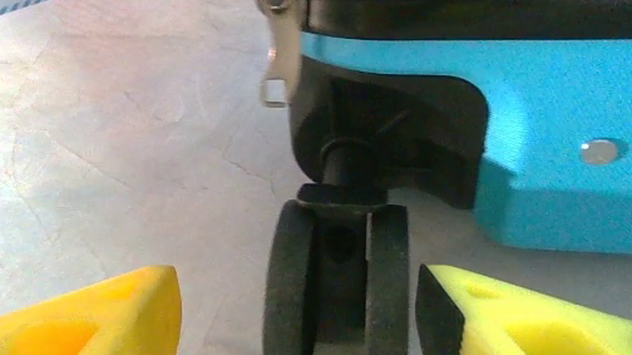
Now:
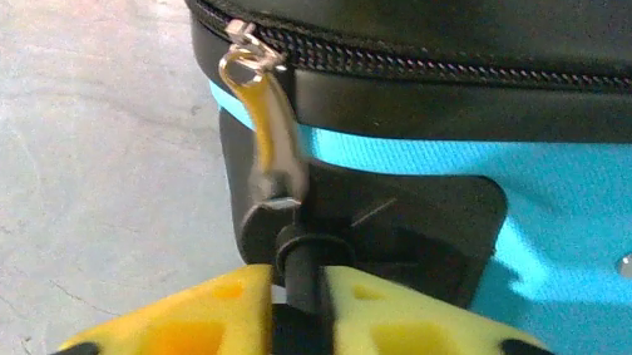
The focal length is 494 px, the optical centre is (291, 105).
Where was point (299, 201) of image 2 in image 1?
moved
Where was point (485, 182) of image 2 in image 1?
moved
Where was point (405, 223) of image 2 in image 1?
moved
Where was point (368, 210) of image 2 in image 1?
moved
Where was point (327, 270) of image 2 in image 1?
on the gripper
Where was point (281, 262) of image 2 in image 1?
on the gripper
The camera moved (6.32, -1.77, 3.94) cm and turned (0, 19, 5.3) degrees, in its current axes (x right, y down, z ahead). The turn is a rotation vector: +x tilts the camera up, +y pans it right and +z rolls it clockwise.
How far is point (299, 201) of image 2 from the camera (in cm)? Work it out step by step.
Same point in image 1: it moved, so can't triangulate
Depth by eye ≈ 10.7 cm
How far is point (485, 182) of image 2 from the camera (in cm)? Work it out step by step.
Same point in image 1: it moved, so can't triangulate
Depth by eye ≈ 10.2 cm
